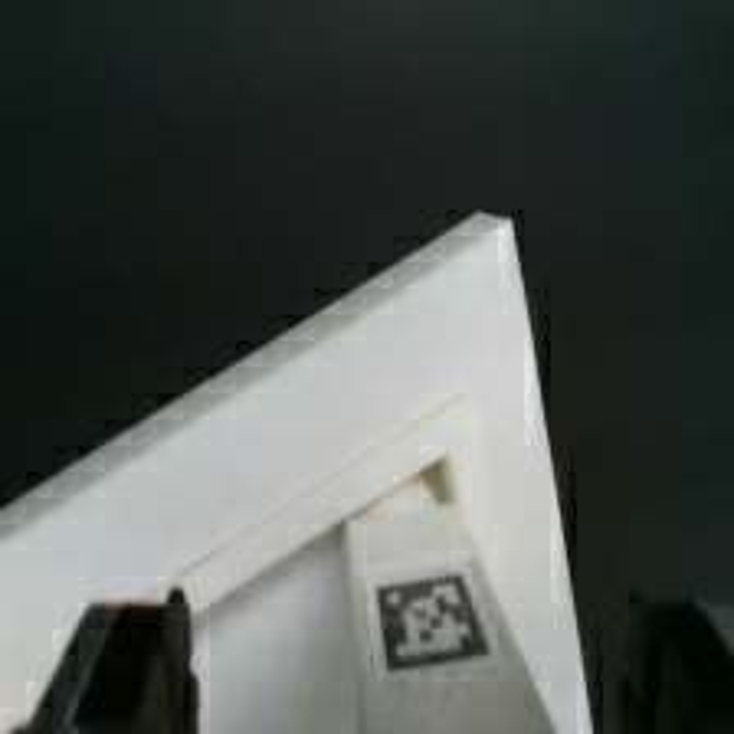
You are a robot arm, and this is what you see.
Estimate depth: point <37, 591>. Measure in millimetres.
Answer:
Around 131 millimetres.
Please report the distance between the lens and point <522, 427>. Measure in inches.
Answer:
Estimated at 5.6 inches.
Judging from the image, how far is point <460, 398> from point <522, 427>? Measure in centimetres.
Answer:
Looks like 1.8 centimetres.
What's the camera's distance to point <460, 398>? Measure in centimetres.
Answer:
It's 13.8 centimetres away.
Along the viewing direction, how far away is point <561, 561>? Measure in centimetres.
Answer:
Its depth is about 14.7 centimetres.
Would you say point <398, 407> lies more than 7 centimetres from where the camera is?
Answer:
Yes.
